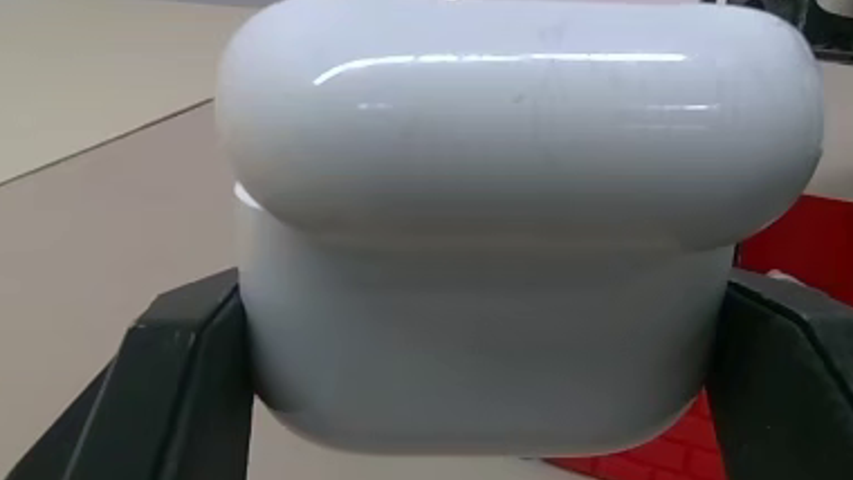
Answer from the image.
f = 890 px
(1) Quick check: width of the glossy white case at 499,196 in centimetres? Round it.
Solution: The glossy white case at 499,196: about 5 cm.
